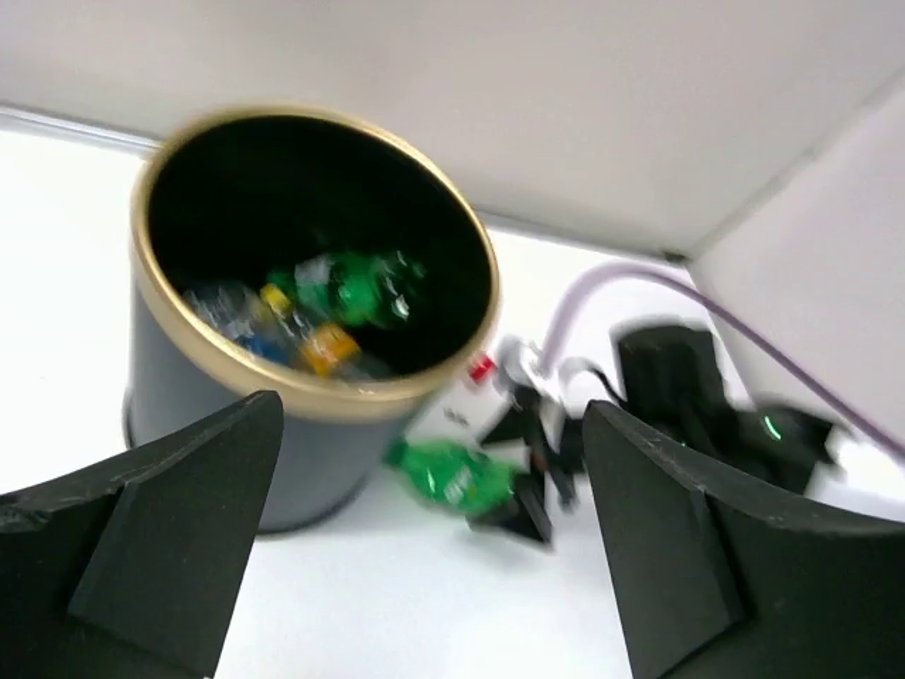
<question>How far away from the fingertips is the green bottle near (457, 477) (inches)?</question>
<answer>15.1in</answer>
